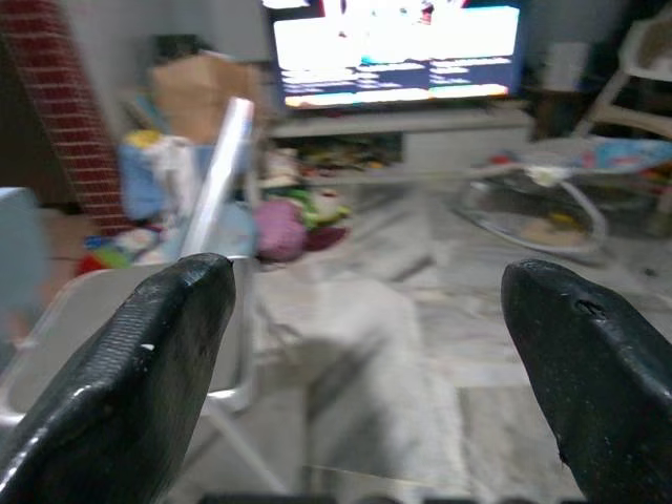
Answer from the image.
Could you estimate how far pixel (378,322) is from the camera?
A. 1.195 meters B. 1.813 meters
A
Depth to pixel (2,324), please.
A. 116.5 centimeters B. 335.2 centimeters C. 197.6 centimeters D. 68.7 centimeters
D
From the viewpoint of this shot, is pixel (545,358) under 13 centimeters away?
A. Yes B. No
A
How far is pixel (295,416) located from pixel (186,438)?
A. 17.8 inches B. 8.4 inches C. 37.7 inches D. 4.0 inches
C
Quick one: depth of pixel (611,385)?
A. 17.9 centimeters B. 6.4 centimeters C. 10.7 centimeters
B
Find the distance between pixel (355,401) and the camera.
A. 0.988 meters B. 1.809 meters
A
